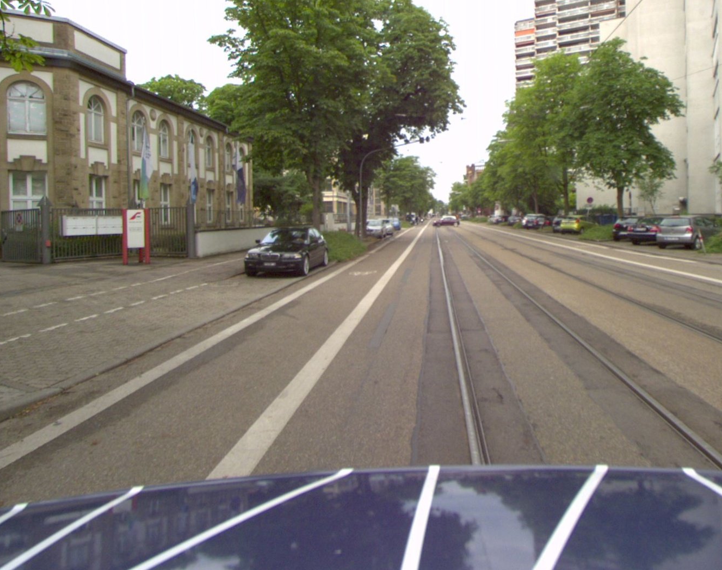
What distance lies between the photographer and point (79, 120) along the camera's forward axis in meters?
21.9

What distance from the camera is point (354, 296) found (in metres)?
11.0

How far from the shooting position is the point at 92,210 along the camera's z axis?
23.4m

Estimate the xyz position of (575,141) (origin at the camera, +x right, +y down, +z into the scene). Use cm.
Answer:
(1406, -919, 2949)

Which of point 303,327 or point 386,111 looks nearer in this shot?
point 303,327

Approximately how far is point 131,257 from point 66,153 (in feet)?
17.5

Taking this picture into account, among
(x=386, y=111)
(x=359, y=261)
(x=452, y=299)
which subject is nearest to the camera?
(x=452, y=299)

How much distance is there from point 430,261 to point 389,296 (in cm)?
758

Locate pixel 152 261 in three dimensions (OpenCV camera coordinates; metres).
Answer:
(-7.23, -0.98, 19.23)

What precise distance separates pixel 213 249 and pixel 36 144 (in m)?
8.09

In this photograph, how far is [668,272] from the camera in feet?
41.4

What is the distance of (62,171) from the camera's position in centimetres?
2127

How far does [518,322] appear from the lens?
7.46m

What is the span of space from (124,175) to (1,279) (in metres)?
11.2

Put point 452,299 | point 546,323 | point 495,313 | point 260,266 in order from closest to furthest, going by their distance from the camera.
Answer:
1. point 546,323
2. point 495,313
3. point 452,299
4. point 260,266

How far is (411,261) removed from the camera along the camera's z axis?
18084 mm

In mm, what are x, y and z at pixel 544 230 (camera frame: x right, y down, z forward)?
(15384, -4406, 38924)

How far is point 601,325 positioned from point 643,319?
0.90 metres

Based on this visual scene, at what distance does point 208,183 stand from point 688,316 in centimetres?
3107

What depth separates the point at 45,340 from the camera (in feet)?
26.9

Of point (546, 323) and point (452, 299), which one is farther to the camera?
point (452, 299)

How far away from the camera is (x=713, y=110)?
97.6 ft
